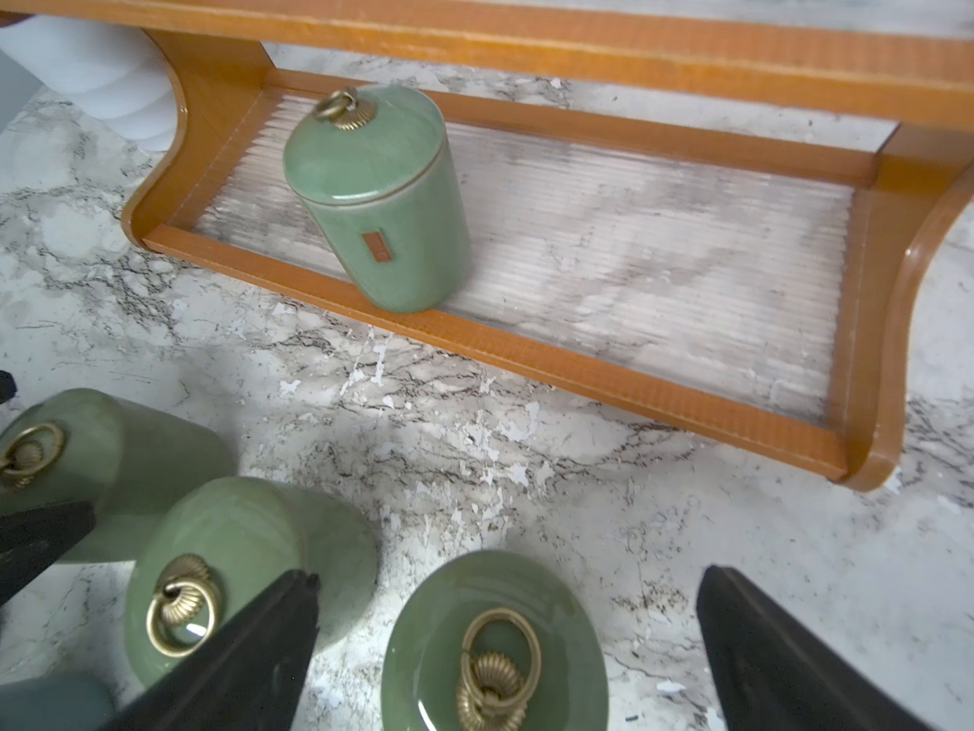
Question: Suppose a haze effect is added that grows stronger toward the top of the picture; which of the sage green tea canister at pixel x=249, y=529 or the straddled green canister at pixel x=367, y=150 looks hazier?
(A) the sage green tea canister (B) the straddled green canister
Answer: B

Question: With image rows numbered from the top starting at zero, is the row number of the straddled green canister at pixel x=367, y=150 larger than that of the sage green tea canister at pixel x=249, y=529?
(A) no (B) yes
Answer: A

